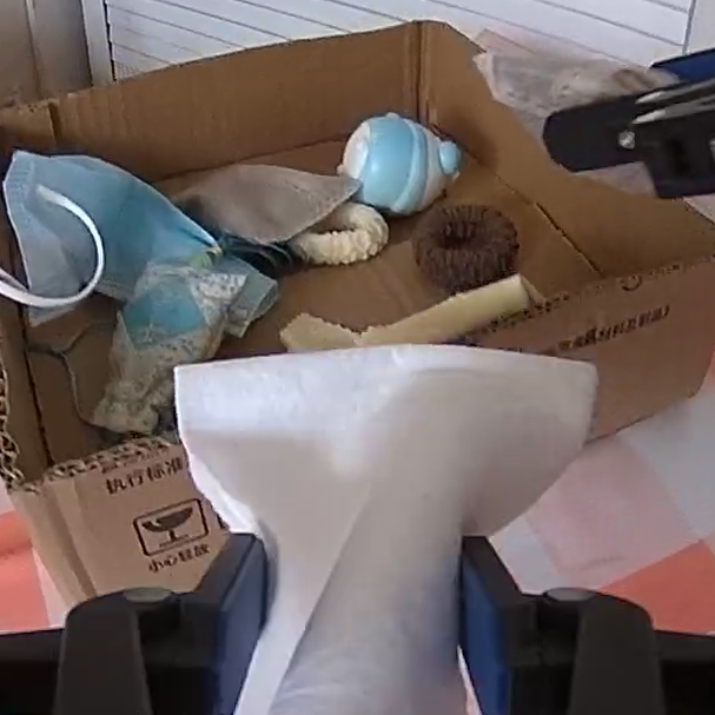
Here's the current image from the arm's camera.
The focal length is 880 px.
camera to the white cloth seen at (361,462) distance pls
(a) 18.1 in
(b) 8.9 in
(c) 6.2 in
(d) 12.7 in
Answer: (c)
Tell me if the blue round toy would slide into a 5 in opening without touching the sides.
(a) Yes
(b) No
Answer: (a)
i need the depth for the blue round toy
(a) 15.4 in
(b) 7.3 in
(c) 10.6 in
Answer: (a)
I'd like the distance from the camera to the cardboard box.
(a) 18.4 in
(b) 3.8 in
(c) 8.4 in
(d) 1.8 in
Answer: (a)
